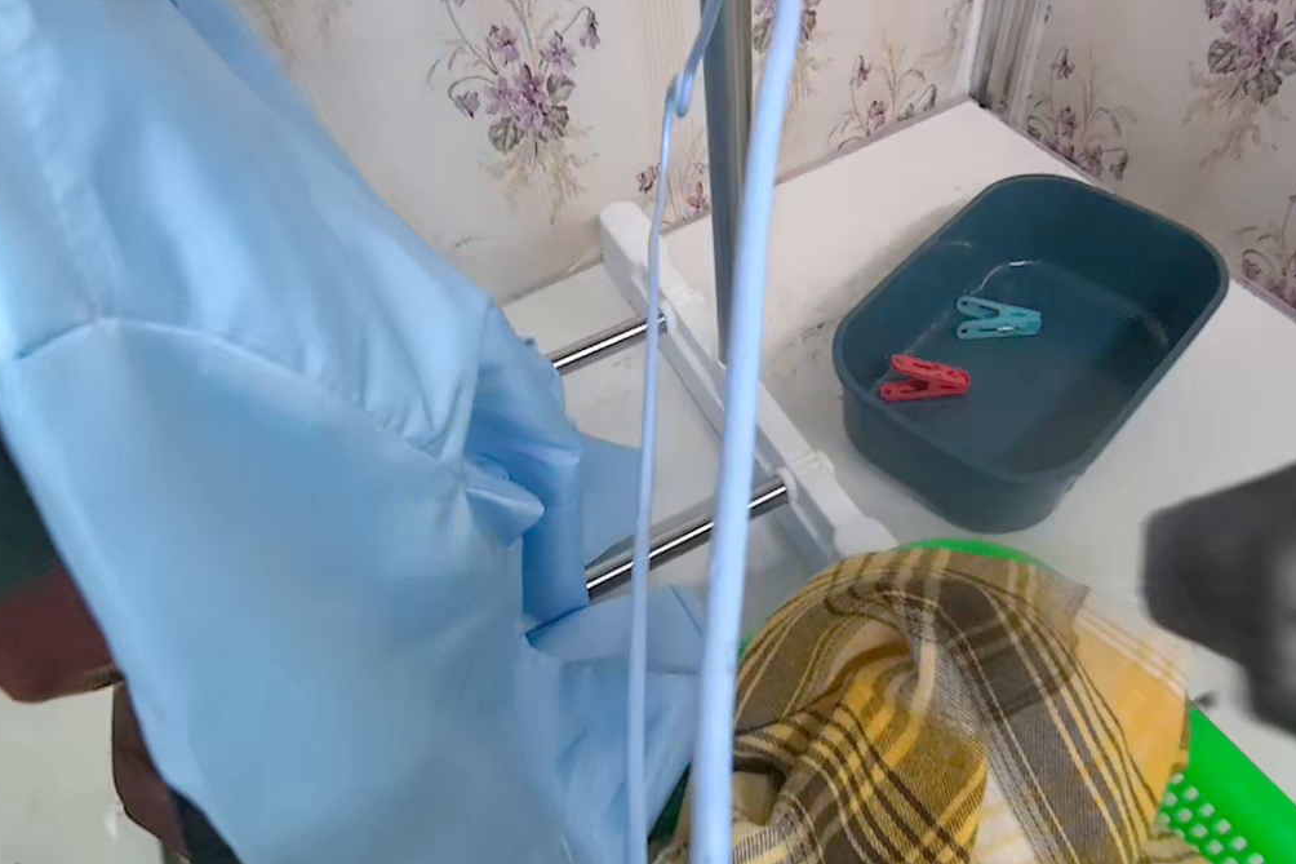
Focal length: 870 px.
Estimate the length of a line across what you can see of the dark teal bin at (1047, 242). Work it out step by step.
Actual span ≈ 16.8 cm
Edge pixels: (914, 251), (1123, 421)
Span in the image = √((1123 − 914)² + (421 − 251)²) = 269 px
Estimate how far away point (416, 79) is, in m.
0.548
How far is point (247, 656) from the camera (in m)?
0.161
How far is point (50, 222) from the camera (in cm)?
12.0
